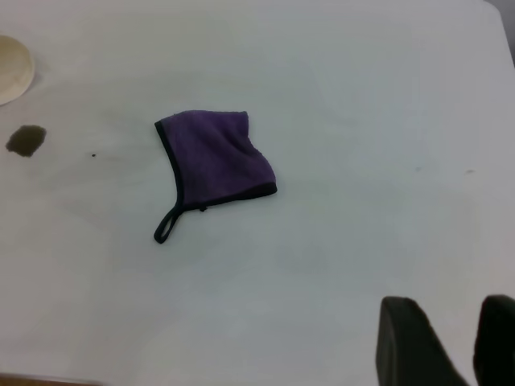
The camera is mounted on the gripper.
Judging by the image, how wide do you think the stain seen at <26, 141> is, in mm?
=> In reality, the stain seen at <26, 141> is 41 millimeters wide.
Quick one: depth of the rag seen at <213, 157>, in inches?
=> The estimated depth of the rag seen at <213, 157> from the camera is 22.0 inches.
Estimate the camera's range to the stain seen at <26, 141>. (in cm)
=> The distance between the lens and the stain seen at <26, 141> is 57.3 centimeters.
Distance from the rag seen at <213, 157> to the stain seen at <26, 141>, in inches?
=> The real-world distance between the stain seen at <26, 141> and the rag seen at <213, 157> is approximately 8.6 inches.
